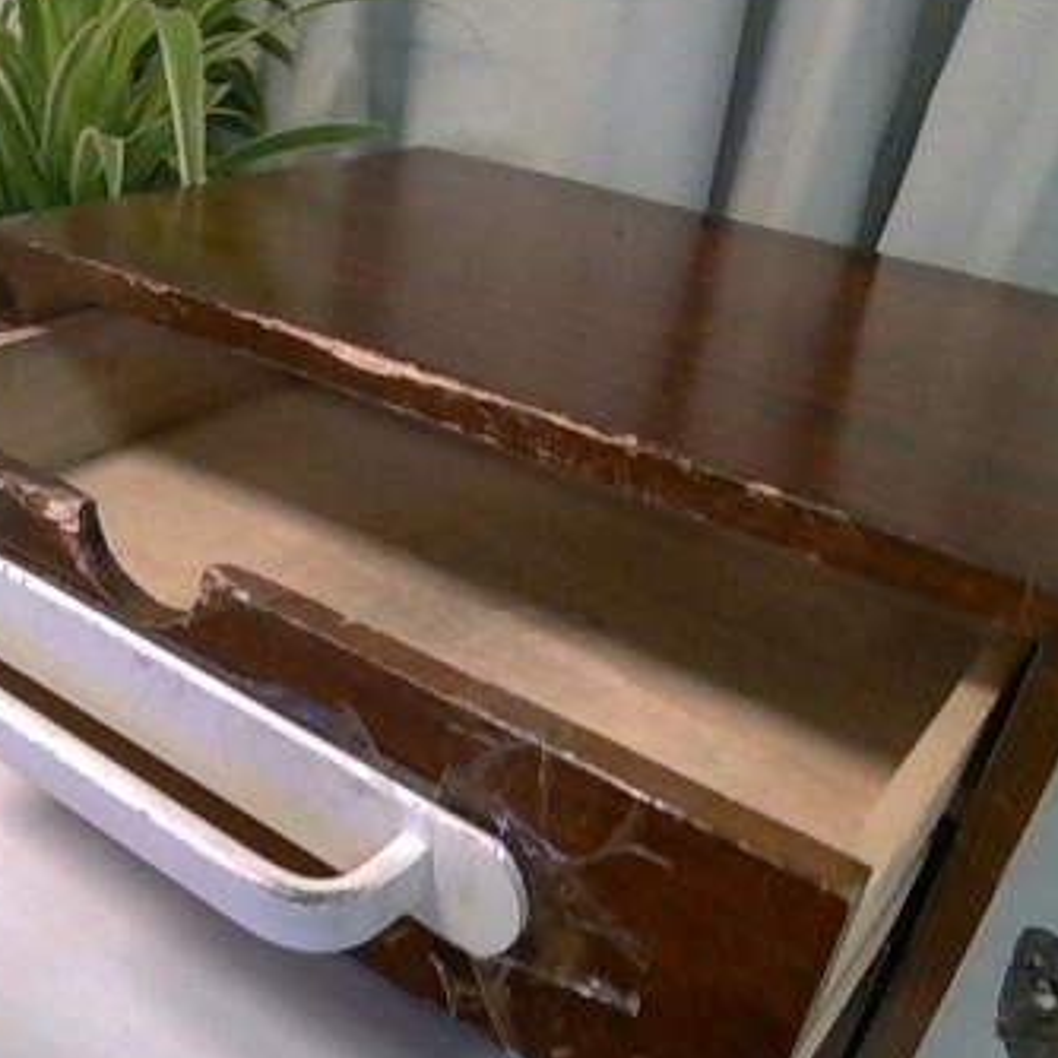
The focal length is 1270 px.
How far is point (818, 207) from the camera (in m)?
0.56
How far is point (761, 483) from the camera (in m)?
0.28
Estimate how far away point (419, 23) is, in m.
0.64
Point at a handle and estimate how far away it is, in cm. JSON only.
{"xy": [416, 860], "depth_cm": 23.9}
